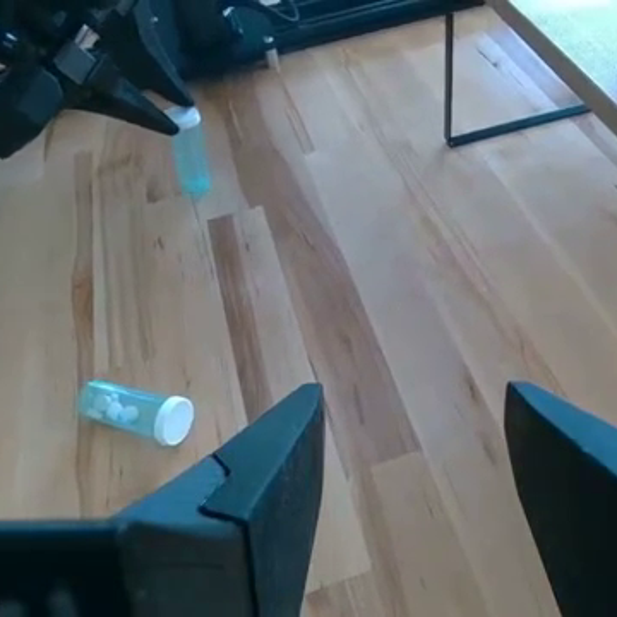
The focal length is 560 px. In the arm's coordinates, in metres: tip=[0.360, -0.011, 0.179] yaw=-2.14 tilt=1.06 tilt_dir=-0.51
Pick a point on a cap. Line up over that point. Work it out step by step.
Cap: at (175, 412)
Where the gripper would land: (437, 614)
Offset right in the picture ≈ -0.136 m
Offset up in the picture ≈ 0.097 m
Picture right, in the arm's axes = (cos(yaw), sin(yaw)) = (cos(-2.14), sin(-2.14)) = (-0.539, -0.842)
Picture up, in the arm's axes = (-sin(yaw), cos(yaw)) = (0.842, -0.539)
Move = offset right × picture right + offset up × picture up = -0.136 × (-0.539, -0.842) + 0.097 × (0.842, -0.539) = (0.155, 0.062) m
Goal = tip + move = (0.360, -0.011) + (0.155, 0.062) = (0.515, 0.051) m
Length of the move = √(0.155² + 0.062²) = 0.167 m
Already lined up (within 0.02 m)? 0.167 ≥ 0.02, so no
